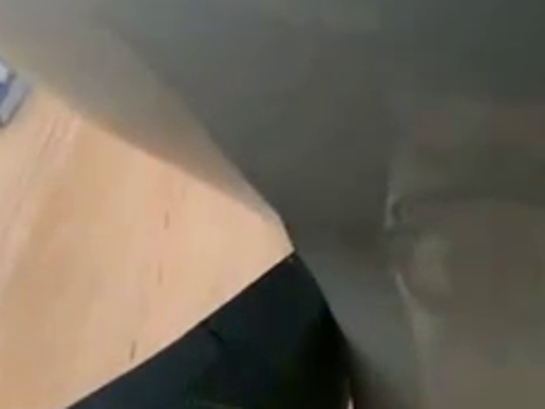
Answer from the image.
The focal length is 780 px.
* **nearest pick (point (261, 326), point (44, 237)):** point (261, 326)
* **range to point (472, 223) (millimeters):** 60
* **nearest pick (point (118, 226), point (338, 359)):** point (338, 359)
* **distance from camera to point (29, 281) (millimeters):** 273
* **point (130, 362) depth from viewpoint (millimeters):** 241
